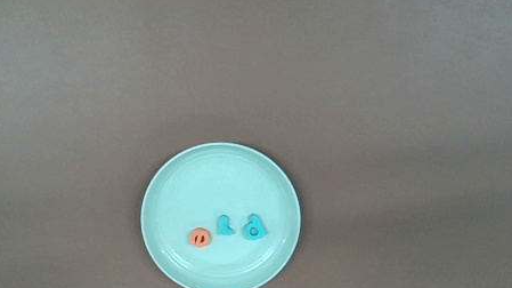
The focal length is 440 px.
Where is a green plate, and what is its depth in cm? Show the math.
Position in the image: (220, 168)
Opposite edges: (140, 220), (300, 220)
Size in pixels = 300 − 140 = 160 px
Real size ≈ 20.0 cm
Distance from the camera = focal length × real size ÷ size in pixels = 440 × 20.0 ÷ 160 = 55.0 cm
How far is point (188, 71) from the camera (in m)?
0.533
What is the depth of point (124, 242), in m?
0.588
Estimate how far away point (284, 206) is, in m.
0.557
